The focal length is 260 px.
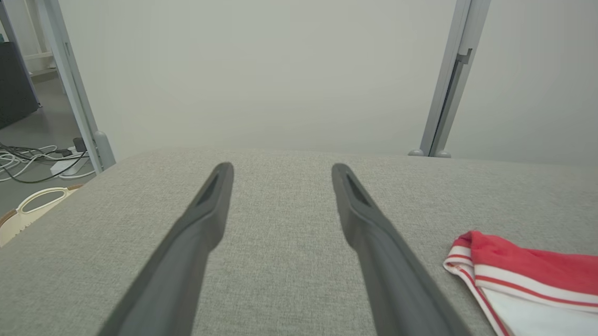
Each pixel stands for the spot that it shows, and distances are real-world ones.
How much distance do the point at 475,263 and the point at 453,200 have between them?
11.6cm

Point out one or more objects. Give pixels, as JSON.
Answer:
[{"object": "basket", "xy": [27, 216]}]

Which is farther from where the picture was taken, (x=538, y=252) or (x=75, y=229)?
(x=75, y=229)

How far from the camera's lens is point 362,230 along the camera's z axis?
78 millimetres

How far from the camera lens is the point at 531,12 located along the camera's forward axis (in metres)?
0.534

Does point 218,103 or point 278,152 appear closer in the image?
point 278,152

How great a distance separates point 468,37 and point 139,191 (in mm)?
732

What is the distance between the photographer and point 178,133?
80.0 centimetres

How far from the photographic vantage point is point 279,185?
1.107 ft

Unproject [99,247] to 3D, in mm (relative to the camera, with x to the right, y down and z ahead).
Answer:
(-197, 79, 248)

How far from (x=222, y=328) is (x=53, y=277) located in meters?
0.167

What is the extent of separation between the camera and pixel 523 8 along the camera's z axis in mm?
532

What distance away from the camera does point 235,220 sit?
27.9cm

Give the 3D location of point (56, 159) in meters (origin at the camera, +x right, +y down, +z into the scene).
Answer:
(-1.158, -0.040, 1.156)

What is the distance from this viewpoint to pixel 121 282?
21.4 centimetres

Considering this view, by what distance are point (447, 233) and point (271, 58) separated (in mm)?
564

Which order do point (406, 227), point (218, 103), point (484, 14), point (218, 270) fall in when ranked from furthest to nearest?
point (218, 103)
point (484, 14)
point (406, 227)
point (218, 270)

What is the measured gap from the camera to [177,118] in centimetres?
76.9
